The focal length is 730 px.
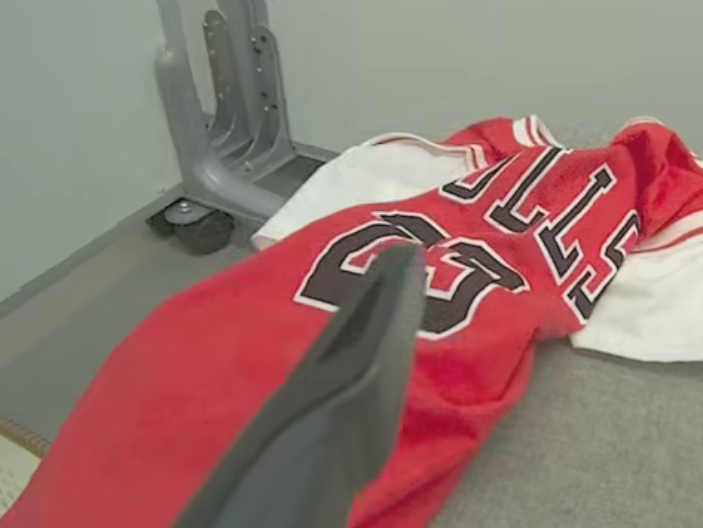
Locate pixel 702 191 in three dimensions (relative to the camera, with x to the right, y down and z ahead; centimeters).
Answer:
(16.6, -3.5, 31.8)

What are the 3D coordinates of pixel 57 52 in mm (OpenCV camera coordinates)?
(-254, -189, 713)

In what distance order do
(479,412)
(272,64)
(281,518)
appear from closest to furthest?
(281,518), (479,412), (272,64)

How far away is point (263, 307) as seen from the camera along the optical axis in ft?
1.030

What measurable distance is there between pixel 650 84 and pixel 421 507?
0.553 meters

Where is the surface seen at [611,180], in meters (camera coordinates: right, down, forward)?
(0.122, -0.040, 0.326)

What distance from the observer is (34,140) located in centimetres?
72.9

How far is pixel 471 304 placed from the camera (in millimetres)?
260

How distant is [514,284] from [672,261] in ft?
0.254

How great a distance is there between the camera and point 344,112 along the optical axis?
0.847 metres

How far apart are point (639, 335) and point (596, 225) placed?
0.193 ft

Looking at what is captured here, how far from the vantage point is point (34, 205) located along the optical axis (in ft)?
2.491

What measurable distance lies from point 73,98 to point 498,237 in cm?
55.1

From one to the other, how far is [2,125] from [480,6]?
17.18 inches

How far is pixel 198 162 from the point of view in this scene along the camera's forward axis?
2.841 ft

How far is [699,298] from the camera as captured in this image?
287 mm

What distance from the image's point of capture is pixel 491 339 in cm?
24.5

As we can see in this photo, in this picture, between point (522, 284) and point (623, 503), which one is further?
point (522, 284)

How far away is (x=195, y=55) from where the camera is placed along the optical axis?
33.69 inches

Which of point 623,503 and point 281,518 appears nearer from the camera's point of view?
point 281,518

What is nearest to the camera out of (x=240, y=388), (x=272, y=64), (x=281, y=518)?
(x=281, y=518)

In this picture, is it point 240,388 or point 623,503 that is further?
point 240,388

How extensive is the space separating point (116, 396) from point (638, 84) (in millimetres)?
550
